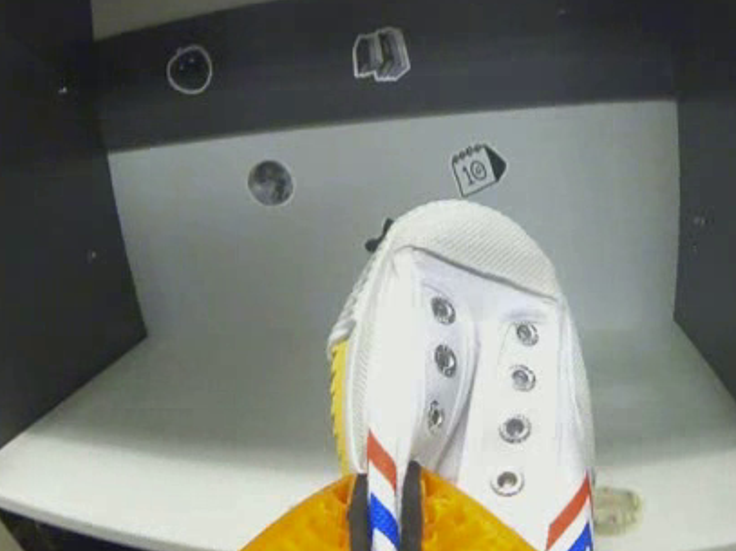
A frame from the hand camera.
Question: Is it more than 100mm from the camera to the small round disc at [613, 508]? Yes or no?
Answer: yes

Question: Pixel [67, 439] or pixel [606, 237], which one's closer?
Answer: pixel [67, 439]

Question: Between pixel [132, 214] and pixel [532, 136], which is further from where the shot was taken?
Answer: pixel [132, 214]

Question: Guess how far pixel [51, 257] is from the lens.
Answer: 407mm

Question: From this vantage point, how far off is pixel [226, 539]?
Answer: 257mm

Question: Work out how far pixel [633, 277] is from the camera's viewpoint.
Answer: 423mm

